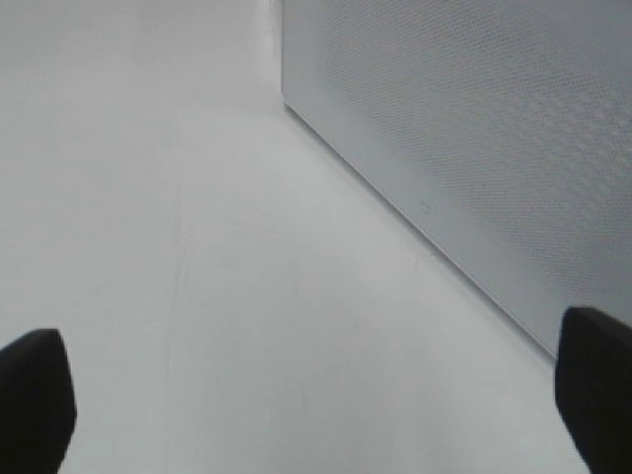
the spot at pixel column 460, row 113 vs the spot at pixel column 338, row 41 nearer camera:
the spot at pixel column 460, row 113
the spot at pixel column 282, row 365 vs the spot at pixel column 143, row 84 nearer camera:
the spot at pixel column 282, row 365
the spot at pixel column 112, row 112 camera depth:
52.8 centimeters
